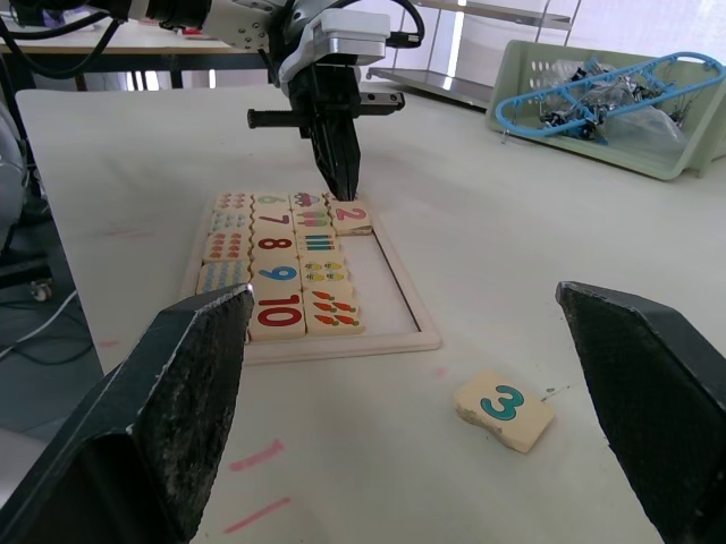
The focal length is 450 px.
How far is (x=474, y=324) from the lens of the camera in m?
0.24

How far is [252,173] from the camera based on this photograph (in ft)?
1.35

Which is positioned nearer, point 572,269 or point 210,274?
point 210,274

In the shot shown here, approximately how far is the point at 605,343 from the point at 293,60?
12.06 inches

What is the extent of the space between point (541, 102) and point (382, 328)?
494 millimetres

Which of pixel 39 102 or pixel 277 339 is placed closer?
pixel 277 339

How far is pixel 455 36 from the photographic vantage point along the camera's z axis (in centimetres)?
100.2

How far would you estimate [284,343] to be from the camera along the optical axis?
0.700ft

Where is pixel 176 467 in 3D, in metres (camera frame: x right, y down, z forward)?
(-0.027, 0.029, 0.064)

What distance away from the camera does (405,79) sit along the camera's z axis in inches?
32.47

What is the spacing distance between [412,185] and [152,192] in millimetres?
224

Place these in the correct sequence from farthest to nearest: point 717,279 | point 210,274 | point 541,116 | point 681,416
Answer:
point 541,116 > point 717,279 > point 210,274 > point 681,416

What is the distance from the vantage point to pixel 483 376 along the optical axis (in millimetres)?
201

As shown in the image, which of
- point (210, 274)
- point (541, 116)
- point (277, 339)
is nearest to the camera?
point (277, 339)

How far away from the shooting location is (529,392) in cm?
20.0

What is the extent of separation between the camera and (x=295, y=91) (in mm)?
343

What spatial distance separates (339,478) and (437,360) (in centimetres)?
7.8

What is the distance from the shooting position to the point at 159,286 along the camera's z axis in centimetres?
25.3

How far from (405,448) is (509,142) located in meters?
0.49

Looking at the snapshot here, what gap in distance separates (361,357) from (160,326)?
149 millimetres

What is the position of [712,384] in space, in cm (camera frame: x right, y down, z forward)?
(4.9, 1.6, 6.0)

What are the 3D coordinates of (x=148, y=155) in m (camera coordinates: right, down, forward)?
(-0.212, -0.113, 0.441)

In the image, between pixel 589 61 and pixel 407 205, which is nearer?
pixel 407 205
